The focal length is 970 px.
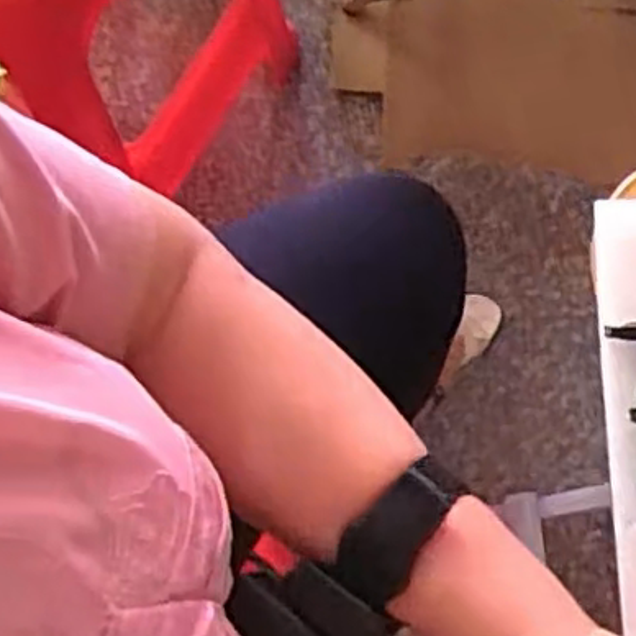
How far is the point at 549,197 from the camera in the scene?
1.20 meters

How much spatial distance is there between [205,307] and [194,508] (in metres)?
0.11

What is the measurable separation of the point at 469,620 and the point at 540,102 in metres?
1.11

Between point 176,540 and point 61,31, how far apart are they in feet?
2.21

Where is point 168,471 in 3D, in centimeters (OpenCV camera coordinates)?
(-4.4, 4.4, 29.8)

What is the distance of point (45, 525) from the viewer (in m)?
0.26

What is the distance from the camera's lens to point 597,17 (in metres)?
1.27

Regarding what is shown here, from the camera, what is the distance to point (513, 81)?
133.8cm

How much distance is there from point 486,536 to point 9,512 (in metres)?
0.18

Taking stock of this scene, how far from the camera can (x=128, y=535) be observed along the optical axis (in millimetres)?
280

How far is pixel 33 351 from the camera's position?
28.6 centimetres

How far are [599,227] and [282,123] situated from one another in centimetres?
90.2

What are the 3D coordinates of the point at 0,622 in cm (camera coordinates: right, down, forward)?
(-7.5, 7.1, 24.7)

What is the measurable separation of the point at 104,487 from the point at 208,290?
0.436ft

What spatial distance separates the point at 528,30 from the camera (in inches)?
51.01

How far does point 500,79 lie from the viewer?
4.393 ft

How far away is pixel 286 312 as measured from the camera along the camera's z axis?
0.40 metres

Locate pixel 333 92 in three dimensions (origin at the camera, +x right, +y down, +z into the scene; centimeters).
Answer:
(2.1, -29.9, 126.5)
